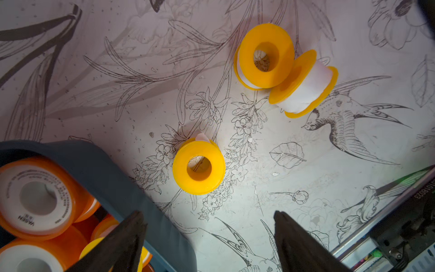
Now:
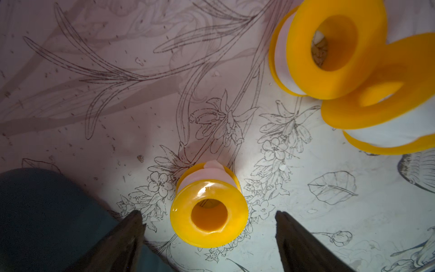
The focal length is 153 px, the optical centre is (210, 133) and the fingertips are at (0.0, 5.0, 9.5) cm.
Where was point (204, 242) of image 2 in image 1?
[196, 189]
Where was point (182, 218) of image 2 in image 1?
[180, 171]
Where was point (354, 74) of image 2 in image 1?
[279, 73]
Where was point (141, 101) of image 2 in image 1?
[154, 94]
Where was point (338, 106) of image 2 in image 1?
[274, 92]
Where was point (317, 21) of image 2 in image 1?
[253, 45]
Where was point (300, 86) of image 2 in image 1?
[250, 80]
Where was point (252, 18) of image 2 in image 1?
[222, 44]
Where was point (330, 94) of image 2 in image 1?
[268, 84]
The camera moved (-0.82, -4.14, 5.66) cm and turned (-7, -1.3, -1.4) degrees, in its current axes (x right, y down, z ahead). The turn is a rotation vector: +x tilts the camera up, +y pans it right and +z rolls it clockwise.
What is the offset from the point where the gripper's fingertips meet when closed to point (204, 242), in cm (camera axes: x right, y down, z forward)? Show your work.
In image 1: (196, 189)
Lens distortion: small
Without the rotation = (196, 189) rotated by (7, 1.3, 1.4) degrees = (199, 168)
Parallax in y = 168 - 242 = -74 px
Pixels from centre = 168 - 133 = 35 px
Depth = (focal length * move down - pixels from centre * move ahead) / parallax = (153 * (-4.14) - 35 * 5.66) / (-74) = (-633.42 - 198.1) / (-74) = -831.52 / (-74) = 11.2 cm
Right of the camera ~ -0.4 cm
Down from the camera ~ 7.5 cm
Offset = (right, down, depth) - fingertips = (-0.4, 7.5, 11.2) - (0.0, 5.0, 9.5) = (-0.4, 2.5, 1.7) cm
Between the fingers? no
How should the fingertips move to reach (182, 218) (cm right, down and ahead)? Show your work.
In image 1: (180, 171)
Lens distortion: small
Without the rotation = (180, 171) rotated by (7, 1.3, 1.4) degrees = (184, 151)
Parallax in y = 151 - 218 = -67 px
Pixels from centre = 151 - 133 = 18 px
Depth = (focal length * move down - pixels from centre * move ahead) / parallax = (153 * (-4.14) - 18 * 5.66) / (-67) = (-633.42 - 101.88) / (-67) = -735.3 / (-67) = 11.0 cm
Right of the camera ~ -2.0 cm
Down from the camera ~ 5.7 cm
Offset = (right, down, depth) - fingertips = (-2.0, 5.7, 11.0) - (0.0, 5.0, 9.5) = (-2.0, 0.7, 1.5) cm
Between the fingers? maybe
